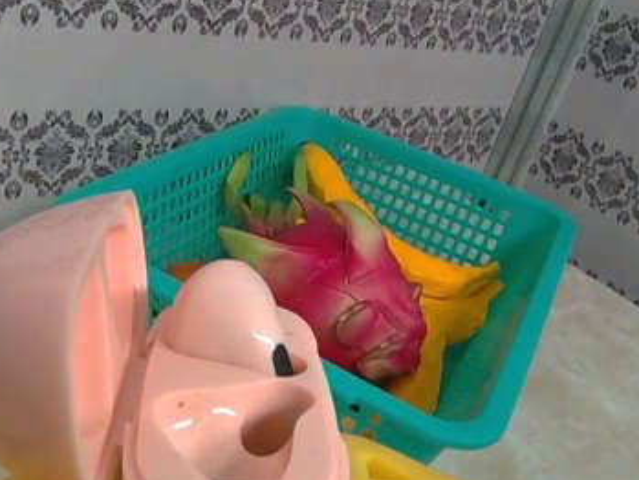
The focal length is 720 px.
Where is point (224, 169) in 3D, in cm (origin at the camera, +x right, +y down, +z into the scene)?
(-7.4, -5.4, 55.1)

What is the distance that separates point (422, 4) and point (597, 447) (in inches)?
16.47

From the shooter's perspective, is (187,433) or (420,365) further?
(420,365)

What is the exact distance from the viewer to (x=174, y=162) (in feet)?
1.600

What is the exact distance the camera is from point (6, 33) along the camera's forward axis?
45.6cm

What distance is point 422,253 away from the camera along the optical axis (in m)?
0.565

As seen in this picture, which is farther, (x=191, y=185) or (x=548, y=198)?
(x=548, y=198)

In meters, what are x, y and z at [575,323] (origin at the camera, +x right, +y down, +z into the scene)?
(0.227, 0.074, 0.682)

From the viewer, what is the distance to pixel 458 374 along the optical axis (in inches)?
19.37

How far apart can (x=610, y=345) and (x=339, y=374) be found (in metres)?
0.407

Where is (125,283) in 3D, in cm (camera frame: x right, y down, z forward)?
(-2.4, 0.5, 8.7)

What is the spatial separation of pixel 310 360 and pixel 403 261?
474mm

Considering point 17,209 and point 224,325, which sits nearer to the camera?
point 224,325

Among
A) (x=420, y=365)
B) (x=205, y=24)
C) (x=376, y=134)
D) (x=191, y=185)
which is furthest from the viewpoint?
(x=376, y=134)

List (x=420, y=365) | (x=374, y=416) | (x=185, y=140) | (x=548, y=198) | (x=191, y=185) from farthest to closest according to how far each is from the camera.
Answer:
(x=548, y=198), (x=185, y=140), (x=191, y=185), (x=420, y=365), (x=374, y=416)

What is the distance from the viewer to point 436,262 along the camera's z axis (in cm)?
56.4

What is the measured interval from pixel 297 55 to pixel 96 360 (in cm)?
59.1

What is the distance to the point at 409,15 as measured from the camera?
27.51 inches

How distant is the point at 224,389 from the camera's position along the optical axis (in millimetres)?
77

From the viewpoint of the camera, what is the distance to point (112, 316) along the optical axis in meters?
0.079

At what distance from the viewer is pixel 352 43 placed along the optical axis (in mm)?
671

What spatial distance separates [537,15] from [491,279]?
386 millimetres

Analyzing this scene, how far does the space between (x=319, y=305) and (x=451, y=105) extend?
0.444m
